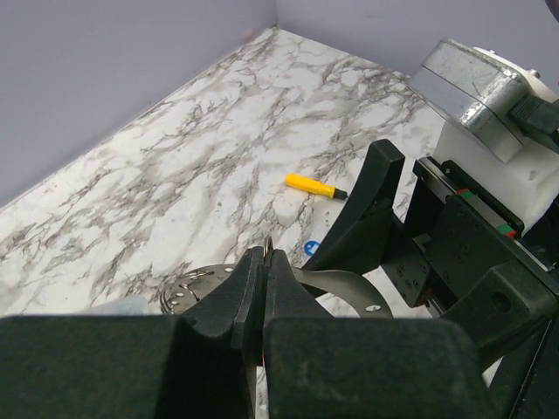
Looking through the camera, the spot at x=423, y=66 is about 5 in away.
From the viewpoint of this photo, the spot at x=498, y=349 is 5 in away.
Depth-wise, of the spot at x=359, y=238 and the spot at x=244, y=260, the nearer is the spot at x=244, y=260.
